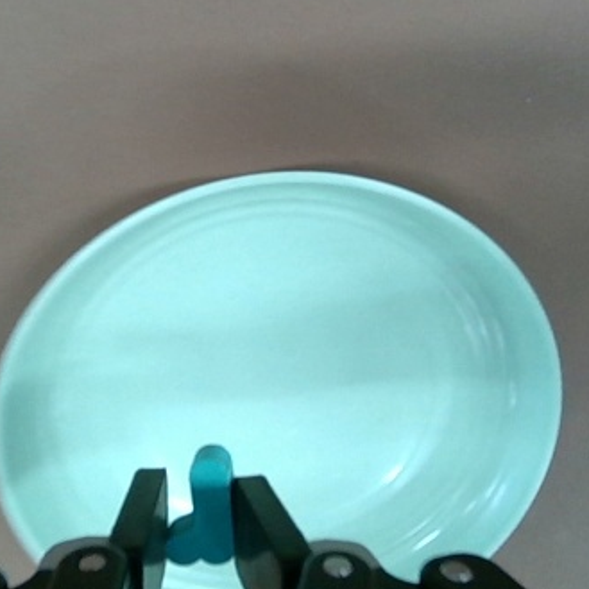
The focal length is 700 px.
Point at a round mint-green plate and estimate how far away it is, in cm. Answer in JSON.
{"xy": [317, 324], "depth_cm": 24.9}
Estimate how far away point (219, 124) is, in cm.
22.3
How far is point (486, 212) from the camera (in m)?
0.242
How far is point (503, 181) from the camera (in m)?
0.238
